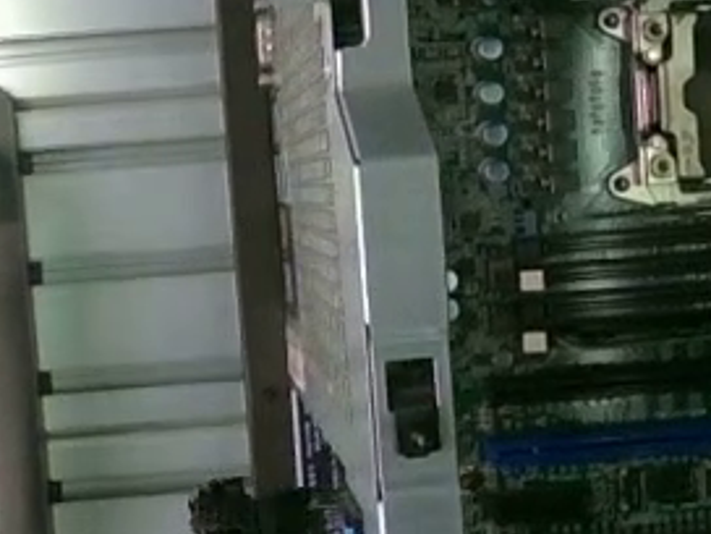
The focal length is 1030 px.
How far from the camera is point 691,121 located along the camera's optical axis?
0.37 m

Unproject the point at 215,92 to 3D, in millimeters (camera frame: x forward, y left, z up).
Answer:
(362, 50, 62)

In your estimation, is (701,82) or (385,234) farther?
(701,82)

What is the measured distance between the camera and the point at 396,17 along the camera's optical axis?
0.22 metres

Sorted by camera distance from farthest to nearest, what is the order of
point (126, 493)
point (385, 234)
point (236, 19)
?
point (126, 493) → point (236, 19) → point (385, 234)

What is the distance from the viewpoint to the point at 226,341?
14.56 inches

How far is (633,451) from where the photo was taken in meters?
0.38

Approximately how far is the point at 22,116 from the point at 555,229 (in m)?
0.19

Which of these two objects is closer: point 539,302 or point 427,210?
point 427,210

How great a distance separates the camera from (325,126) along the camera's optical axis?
23.7 centimetres

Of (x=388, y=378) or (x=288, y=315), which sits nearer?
(x=388, y=378)

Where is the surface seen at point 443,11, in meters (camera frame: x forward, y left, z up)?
(0.357, -0.029, 0.087)

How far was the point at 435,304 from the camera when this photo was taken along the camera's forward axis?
20.9cm

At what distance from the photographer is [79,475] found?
0.37m

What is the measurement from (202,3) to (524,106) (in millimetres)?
117

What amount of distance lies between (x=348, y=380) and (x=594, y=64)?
0.596ft

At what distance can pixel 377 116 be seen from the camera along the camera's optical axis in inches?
8.38

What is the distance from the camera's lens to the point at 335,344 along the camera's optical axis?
0.25 metres

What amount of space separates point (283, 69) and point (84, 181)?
93 mm

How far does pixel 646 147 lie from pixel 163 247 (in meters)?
0.17

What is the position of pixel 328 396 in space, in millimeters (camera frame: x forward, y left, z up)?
(271, 8, -33)

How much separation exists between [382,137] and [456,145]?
0.15 metres

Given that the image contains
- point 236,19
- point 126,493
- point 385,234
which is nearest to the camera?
point 385,234
